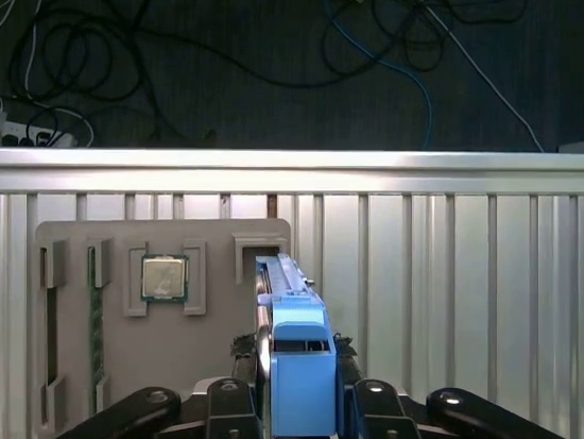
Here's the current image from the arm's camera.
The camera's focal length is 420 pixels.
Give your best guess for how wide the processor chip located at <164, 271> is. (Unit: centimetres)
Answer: I'd put it at 3.4 centimetres.
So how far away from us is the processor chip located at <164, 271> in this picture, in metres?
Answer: It's about 0.330 metres away.
